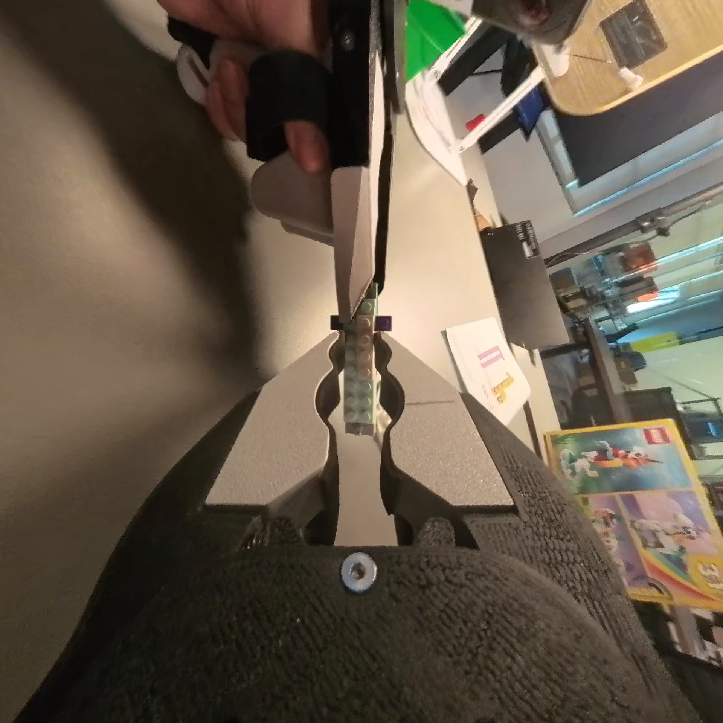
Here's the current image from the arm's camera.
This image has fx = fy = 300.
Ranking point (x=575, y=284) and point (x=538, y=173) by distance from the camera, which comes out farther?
point (x=575, y=284)
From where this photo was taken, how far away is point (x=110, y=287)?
approximately 0.116 meters
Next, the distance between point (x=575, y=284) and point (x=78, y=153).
approximately 6.187 meters
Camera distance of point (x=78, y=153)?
approximately 0.120 meters
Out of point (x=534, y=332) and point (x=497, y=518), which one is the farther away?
point (x=534, y=332)
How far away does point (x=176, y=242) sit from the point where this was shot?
approximately 0.139 meters
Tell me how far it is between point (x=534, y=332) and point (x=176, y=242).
approximately 0.553 meters
